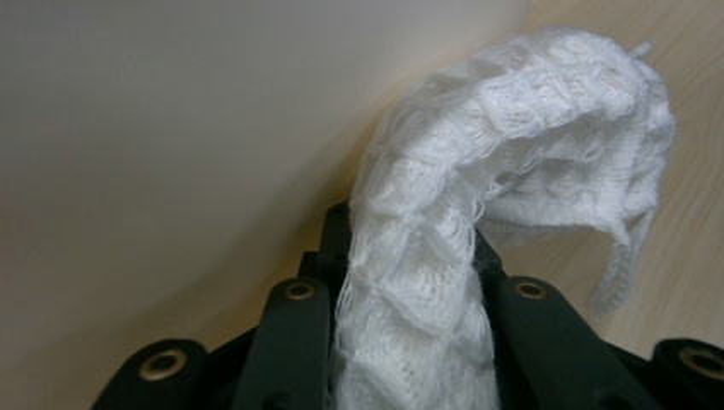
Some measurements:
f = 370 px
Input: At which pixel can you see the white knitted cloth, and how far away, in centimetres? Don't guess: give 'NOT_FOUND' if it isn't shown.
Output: (x=514, y=163), 8.8 centimetres
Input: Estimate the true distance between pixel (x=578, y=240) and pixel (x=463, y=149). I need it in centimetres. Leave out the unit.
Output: 12.2
